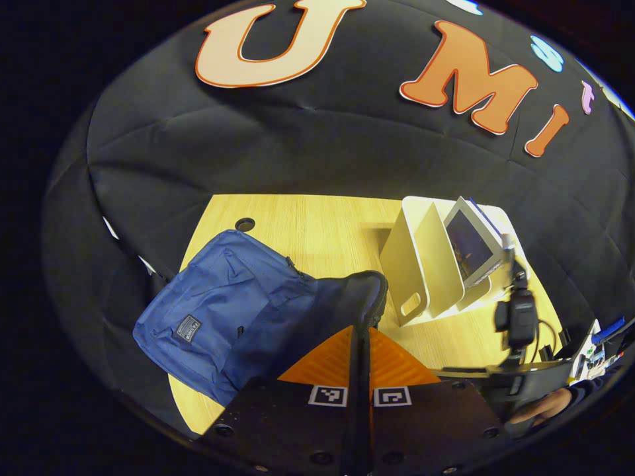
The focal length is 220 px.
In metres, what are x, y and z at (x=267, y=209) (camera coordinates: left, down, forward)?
(0.151, -0.097, 0.615)

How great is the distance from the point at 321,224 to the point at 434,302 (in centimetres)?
37.0

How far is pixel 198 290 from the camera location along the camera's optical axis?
29.3cm

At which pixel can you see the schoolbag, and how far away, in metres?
[231,317], 0.287 metres

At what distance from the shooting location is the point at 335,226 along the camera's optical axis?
0.582 meters

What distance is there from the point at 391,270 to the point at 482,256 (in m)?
0.204

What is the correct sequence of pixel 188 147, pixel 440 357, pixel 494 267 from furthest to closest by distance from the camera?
pixel 188 147 > pixel 440 357 > pixel 494 267

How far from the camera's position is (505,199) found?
0.622 meters

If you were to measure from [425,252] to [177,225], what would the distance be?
30.59 inches

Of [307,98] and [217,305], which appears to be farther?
[307,98]

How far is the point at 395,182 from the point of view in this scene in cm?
59.7

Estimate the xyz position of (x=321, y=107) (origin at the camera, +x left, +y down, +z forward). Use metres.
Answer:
(0.006, -0.322, 0.381)

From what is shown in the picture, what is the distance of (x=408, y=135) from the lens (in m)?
0.438

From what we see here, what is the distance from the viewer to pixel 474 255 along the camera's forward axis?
1.002 ft

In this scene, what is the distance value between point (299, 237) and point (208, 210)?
1.044 feet

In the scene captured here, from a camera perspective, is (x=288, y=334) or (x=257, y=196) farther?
(x=257, y=196)

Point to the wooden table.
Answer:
(317,225)

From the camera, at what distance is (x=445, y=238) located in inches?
14.68

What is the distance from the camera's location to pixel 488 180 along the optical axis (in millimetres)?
543

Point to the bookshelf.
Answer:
(423, 264)
